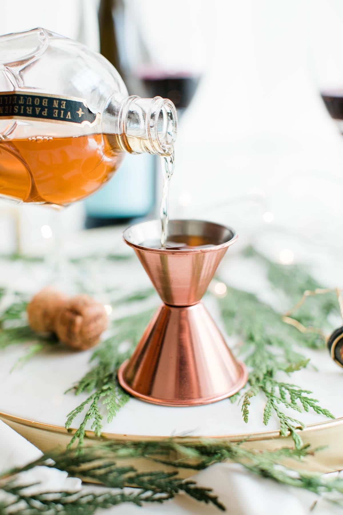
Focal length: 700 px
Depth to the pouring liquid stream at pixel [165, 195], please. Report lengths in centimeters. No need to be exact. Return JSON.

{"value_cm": 30}

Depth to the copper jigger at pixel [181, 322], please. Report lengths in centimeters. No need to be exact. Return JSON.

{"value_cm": 30}

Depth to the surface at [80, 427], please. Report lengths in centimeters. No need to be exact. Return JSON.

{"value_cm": 28}

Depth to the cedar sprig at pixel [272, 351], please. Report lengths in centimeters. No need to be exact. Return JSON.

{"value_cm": 34}

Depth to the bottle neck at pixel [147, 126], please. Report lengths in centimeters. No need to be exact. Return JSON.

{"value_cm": 29}

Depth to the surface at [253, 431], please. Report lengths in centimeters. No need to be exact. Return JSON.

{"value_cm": 28}

